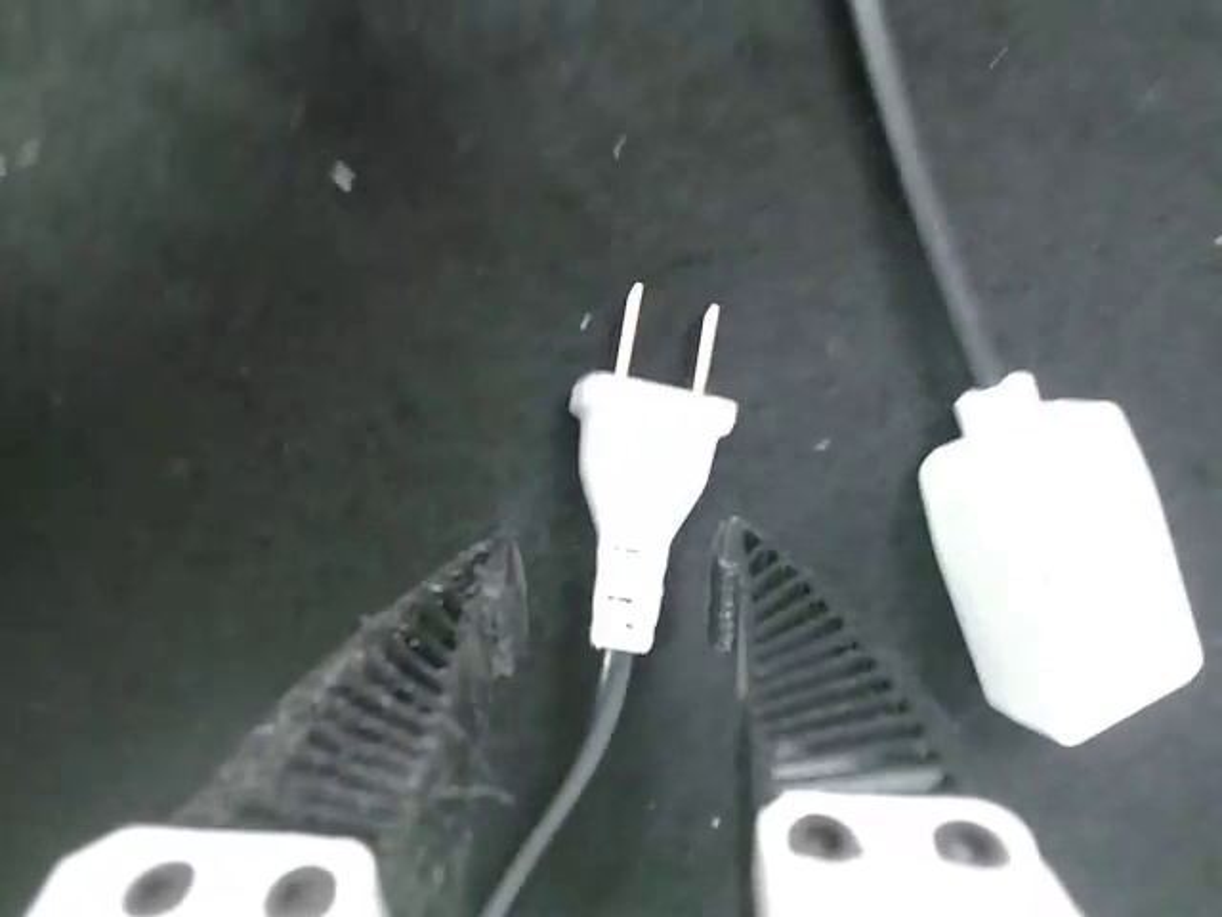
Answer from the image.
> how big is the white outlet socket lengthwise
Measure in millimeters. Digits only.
58
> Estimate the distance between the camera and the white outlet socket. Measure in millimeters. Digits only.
135
